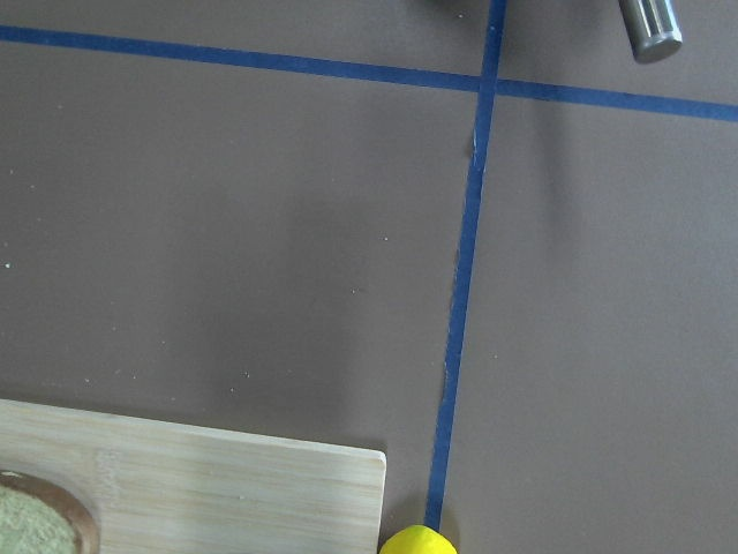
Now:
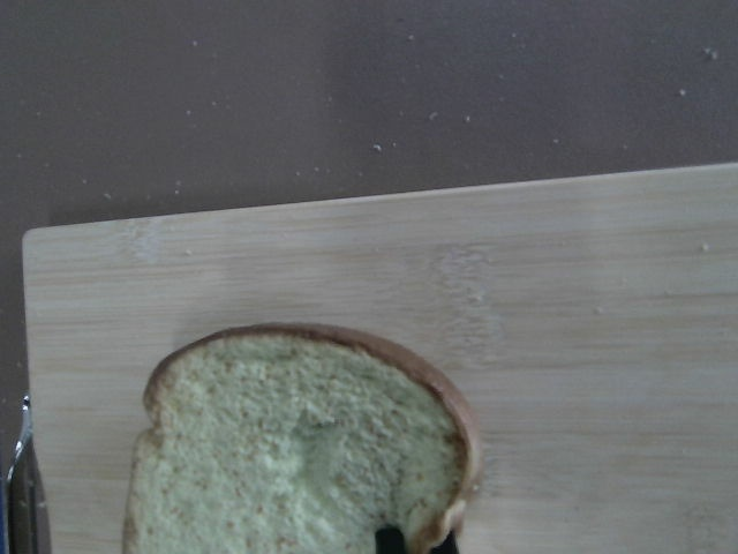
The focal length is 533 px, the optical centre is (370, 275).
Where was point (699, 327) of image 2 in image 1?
[202, 507]
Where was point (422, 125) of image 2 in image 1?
[110, 376]
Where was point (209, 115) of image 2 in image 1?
out of view
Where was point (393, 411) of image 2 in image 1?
[49, 528]
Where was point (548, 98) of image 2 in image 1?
[171, 378]
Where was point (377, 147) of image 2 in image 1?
[85, 381]
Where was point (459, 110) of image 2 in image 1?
[129, 373]
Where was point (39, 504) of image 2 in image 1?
out of view
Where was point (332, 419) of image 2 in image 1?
[18, 528]
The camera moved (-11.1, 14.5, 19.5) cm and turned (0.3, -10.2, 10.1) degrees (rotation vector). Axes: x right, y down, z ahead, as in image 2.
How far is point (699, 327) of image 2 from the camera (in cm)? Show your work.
Match in image 1: (202, 507)
Lens distortion: small
Without the rotation = (202, 507) rotated by (-0.3, 10.2, -10.1) degrees = (343, 520)
Parallax in x = 343 - 699 = -356 px
Pixels from centre = 343 - 370 = -27 px
Depth = (focal length * move right - pixels from centre * move ahead) / parallax = (533 * (-11.1) - (-27) * 19.5) / (-356) = (-5916.3 - (-526.5)) / (-356) = -5389.8 / (-356) = 15.1 cm
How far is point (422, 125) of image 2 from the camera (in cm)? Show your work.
Match in image 1: (110, 376)
Lens distortion: small
Without the rotation = (110, 376) rotated by (-0.3, 10.2, -10.1) degrees = (239, 406)
Parallax in y = 406 - 125 = 281 px
Pixels from centre = 406 - 275 = 131 px
Depth = (focal length * move down - pixels from centre * move ahead) / parallax = (533 * 14.5 - 131 * 19.5) / 281 = (7728.5 - 2554.5) / 281 = 5174 / 281 = 18.4 cm
